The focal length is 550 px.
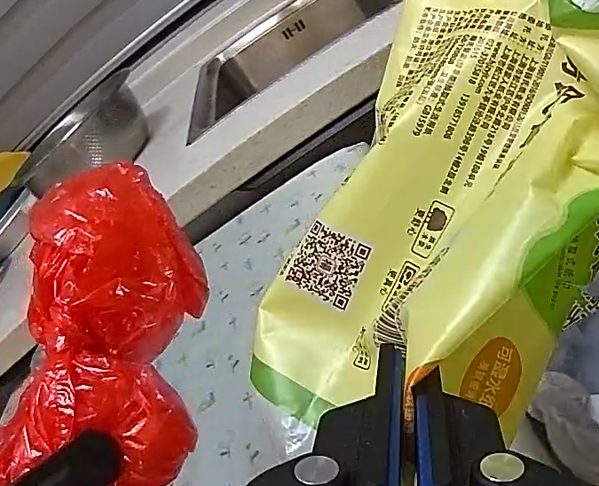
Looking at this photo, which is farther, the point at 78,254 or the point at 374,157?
the point at 78,254

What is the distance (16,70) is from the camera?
108.5cm

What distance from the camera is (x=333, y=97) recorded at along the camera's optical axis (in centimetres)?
58.2

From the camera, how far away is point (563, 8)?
11.9 cm

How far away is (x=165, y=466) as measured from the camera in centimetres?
17.2

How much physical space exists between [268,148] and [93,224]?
0.429 meters

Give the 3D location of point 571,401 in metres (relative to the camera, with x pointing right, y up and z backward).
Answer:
(0.142, -0.087, -0.261)

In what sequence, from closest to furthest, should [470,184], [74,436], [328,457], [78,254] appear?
[328,457] < [470,184] < [74,436] < [78,254]

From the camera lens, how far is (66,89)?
1.130 m

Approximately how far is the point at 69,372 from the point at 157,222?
0.063m

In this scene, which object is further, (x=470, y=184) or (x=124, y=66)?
(x=124, y=66)

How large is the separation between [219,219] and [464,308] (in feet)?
1.801

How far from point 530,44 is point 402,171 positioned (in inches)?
1.90

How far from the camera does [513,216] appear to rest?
0.116 meters

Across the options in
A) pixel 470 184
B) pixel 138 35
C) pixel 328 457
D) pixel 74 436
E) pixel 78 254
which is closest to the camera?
pixel 328 457

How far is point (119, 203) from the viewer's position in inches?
7.71

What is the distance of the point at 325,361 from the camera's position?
147 millimetres

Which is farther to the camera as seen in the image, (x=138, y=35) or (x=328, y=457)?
(x=138, y=35)

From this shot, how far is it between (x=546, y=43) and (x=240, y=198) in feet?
1.727

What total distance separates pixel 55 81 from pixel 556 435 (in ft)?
3.926

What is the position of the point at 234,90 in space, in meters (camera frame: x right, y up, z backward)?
(-0.128, 0.283, -1.004)

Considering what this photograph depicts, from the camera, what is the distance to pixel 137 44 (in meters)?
1.097

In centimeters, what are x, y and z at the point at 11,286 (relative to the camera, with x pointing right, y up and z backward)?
(-49.6, -7.4, -84.8)
